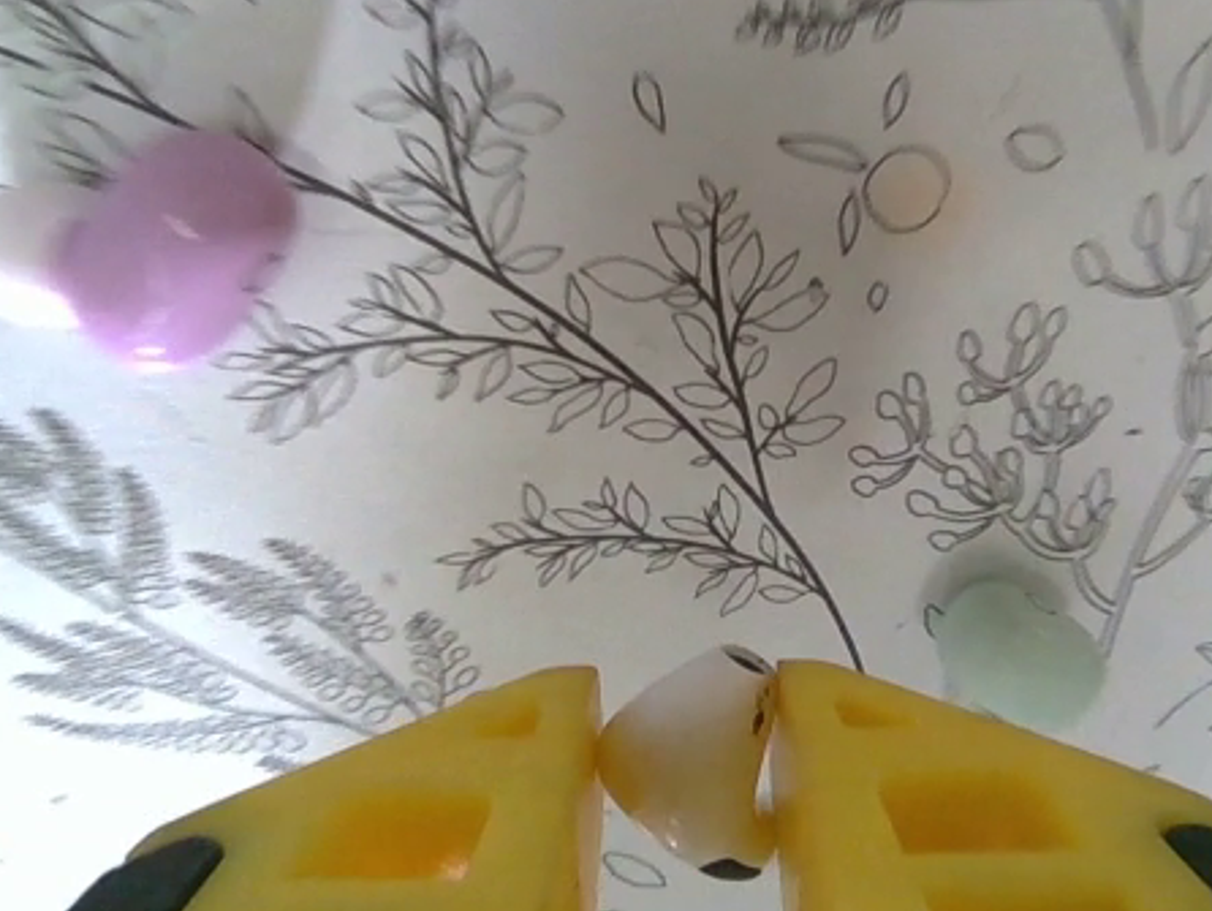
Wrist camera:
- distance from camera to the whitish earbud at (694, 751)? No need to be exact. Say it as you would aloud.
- three inches
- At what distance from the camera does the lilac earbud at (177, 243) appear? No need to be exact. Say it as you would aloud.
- three inches
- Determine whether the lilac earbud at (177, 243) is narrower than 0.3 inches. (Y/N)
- N
